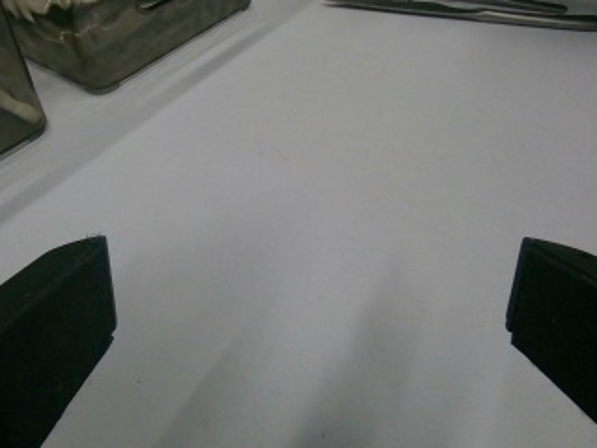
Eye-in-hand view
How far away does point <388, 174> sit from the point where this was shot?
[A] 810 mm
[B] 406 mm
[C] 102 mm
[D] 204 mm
D
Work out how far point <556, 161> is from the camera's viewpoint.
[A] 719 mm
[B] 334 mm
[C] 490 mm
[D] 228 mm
D
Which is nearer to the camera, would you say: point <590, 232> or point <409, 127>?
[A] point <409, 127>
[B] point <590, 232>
B
